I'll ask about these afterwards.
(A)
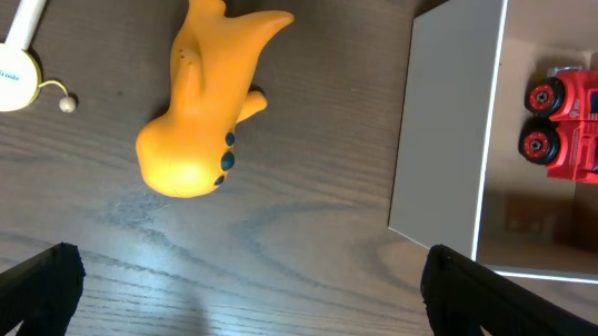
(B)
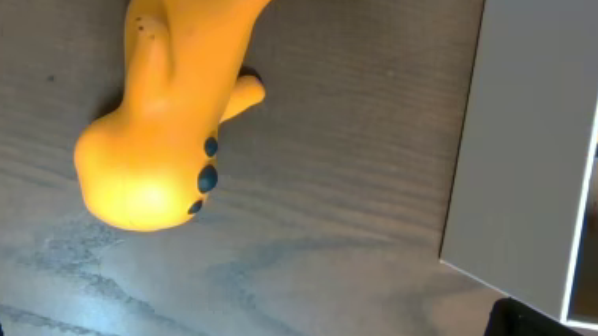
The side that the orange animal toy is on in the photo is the left.
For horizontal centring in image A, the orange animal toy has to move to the right.
